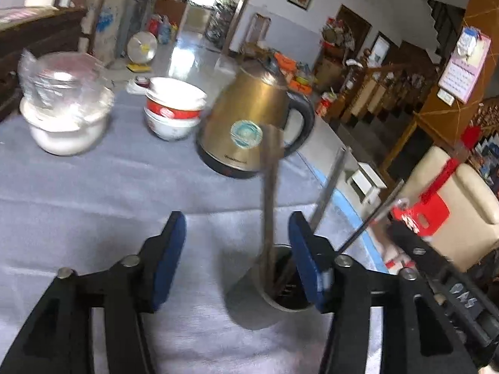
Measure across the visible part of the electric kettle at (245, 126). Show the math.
Physical span ≈ 21.5 cm
Edge pixels: (204, 161), (289, 90)
Apparent span = √((289 - 204)² + (161 - 90)²) = 111 px
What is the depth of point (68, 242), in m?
0.23
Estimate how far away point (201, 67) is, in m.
3.18
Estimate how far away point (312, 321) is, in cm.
26.2
